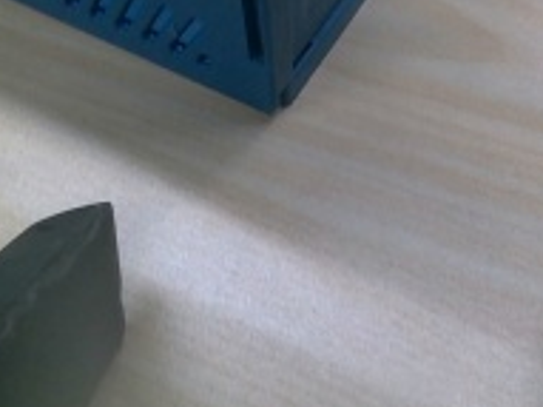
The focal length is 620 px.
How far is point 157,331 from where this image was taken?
103mm

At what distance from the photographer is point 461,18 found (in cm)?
13.1

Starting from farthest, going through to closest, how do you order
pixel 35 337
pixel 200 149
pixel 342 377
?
pixel 200 149, pixel 342 377, pixel 35 337

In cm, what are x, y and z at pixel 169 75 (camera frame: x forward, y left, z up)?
(12.8, 2.1, 2.6)

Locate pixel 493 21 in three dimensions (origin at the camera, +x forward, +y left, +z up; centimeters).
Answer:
(13.0, -4.8, 3.9)

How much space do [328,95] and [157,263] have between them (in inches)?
1.84

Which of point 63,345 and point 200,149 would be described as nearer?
point 63,345

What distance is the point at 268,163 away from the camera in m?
0.116

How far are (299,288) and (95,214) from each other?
3.6 cm

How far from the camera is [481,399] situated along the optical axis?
3.67 inches

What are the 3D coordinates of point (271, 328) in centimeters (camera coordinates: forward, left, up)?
(10.1, 0.0, -2.0)

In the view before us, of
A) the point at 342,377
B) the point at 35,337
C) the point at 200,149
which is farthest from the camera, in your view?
the point at 200,149

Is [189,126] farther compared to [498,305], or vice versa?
[189,126]

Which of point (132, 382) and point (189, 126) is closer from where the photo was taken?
point (132, 382)

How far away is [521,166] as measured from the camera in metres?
0.112

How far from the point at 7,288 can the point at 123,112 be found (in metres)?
0.061

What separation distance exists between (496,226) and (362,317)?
29 millimetres

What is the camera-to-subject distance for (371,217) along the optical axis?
110 mm

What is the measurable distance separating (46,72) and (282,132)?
5.1cm

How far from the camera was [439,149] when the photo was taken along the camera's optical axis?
11.5cm

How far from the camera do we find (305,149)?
0.385 ft

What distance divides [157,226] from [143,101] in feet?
0.093

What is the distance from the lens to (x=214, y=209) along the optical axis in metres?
0.113
